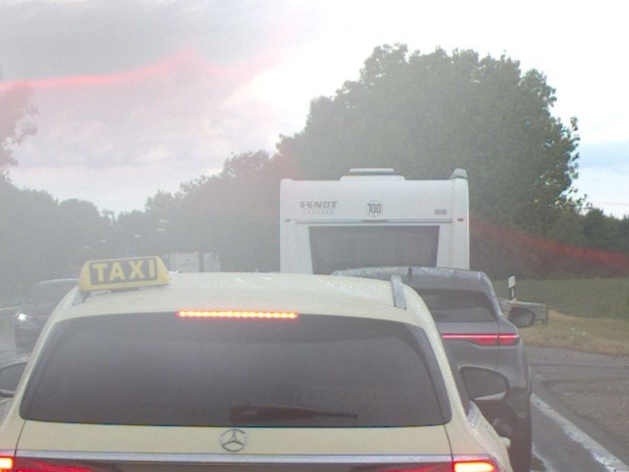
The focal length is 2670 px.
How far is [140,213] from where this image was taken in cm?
792

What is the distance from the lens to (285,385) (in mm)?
7659

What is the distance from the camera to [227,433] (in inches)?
298

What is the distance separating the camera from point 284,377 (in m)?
7.64

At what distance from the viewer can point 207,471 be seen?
758 centimetres

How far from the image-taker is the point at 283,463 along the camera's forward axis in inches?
299
